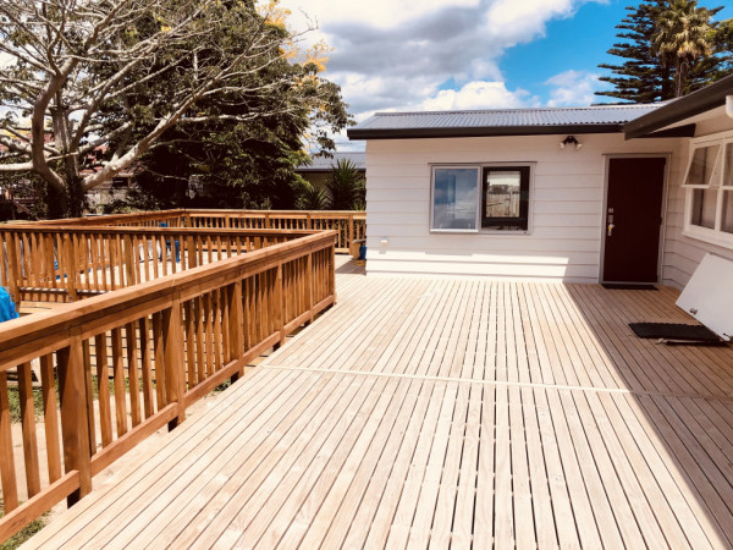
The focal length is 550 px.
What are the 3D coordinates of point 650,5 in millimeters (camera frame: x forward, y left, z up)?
(27344, -14144, 13414)

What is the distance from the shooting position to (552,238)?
25.2 ft

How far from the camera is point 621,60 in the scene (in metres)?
28.2

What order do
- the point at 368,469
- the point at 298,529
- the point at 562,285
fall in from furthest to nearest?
the point at 562,285 → the point at 368,469 → the point at 298,529

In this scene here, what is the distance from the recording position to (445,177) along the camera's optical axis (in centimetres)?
790

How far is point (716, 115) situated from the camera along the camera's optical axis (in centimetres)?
536

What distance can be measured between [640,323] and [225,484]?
4441 millimetres

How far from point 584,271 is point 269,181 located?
1076 centimetres

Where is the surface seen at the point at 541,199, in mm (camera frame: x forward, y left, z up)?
(7621, -2433, 1043)

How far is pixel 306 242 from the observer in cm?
501

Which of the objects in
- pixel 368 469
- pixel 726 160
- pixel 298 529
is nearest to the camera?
pixel 298 529

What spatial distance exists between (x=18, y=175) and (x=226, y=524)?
17.3 m

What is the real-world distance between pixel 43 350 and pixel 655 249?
7487 millimetres

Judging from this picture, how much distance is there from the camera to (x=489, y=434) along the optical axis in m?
2.96

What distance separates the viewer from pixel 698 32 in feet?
81.3

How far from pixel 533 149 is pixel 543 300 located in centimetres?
224

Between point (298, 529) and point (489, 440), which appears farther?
point (489, 440)

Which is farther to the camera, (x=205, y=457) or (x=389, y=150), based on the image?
(x=389, y=150)

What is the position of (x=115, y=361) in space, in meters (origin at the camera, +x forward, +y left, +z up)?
(2.49, 1.14, -0.39)

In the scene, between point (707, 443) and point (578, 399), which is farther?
point (578, 399)

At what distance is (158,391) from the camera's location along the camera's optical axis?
2.91 meters

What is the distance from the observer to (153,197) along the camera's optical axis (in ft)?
55.7

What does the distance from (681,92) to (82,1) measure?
85.3 feet
